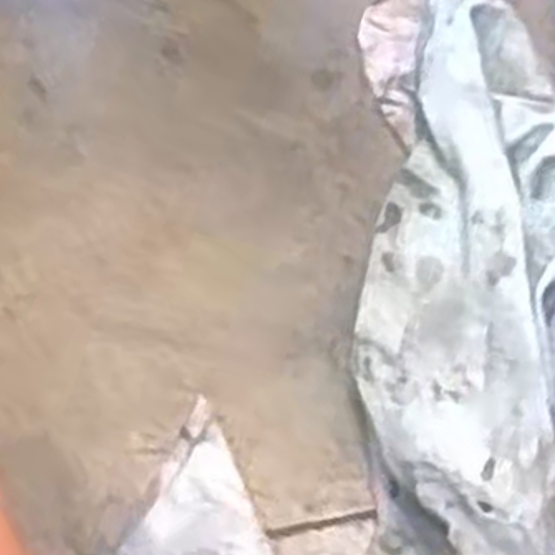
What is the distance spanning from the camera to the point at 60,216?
1.792ft

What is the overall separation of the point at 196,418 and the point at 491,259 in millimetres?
122

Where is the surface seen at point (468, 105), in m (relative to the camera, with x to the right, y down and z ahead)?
(0.072, -0.065, 0.475)

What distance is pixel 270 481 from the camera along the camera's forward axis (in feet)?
1.506

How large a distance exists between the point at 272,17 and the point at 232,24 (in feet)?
0.064

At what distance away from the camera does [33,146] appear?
56.8 cm

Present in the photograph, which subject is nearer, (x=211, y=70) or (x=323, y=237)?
(x=323, y=237)

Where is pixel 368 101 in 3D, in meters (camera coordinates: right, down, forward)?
(0.039, -0.075, 0.539)

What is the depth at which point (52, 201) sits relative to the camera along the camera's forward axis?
552mm

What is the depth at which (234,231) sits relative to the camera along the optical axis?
52.9cm

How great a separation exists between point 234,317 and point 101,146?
0.114 meters

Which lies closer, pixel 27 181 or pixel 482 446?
pixel 482 446

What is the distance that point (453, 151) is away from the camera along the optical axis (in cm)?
47.7

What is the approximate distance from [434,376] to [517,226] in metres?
0.061

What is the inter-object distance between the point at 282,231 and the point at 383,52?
9.2cm

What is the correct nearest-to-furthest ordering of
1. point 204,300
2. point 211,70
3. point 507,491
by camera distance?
point 507,491 < point 204,300 < point 211,70

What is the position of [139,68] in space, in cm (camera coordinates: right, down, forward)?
(-6.2, -9.5, 58.1)

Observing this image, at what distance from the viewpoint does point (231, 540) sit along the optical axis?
430mm

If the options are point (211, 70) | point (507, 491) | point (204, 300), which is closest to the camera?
point (507, 491)

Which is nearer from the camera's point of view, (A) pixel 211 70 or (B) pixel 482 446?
(B) pixel 482 446

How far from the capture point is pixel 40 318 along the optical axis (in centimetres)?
51.7

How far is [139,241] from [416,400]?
0.151 meters

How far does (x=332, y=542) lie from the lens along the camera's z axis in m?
0.442
